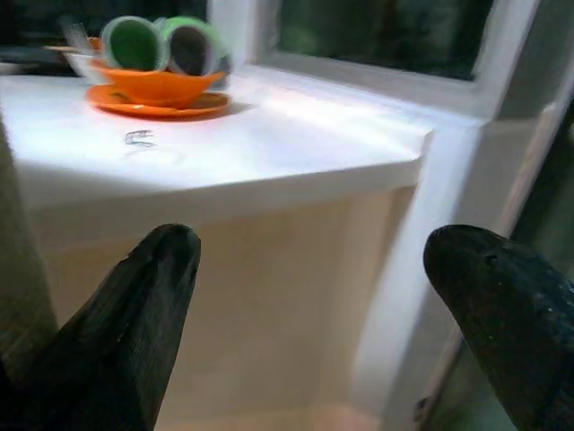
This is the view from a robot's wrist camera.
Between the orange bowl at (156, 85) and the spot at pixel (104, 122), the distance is 8.8 centimeters.
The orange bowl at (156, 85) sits 50.2 centimeters from the camera.
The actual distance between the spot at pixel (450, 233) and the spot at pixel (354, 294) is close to 49.0 centimeters.
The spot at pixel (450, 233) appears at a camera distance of 9.1 centimeters.
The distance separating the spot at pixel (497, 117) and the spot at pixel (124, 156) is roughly 42.2 centimeters.
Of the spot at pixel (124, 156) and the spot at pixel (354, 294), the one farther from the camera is the spot at pixel (354, 294).
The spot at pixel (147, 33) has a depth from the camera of 51.2 centimeters.
